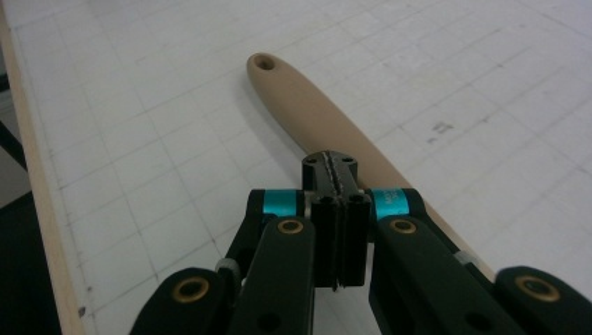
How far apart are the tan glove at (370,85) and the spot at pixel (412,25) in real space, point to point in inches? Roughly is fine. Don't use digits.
No tan glove in view.
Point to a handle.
(307,105)
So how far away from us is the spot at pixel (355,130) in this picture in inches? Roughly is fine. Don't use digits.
Five inches.
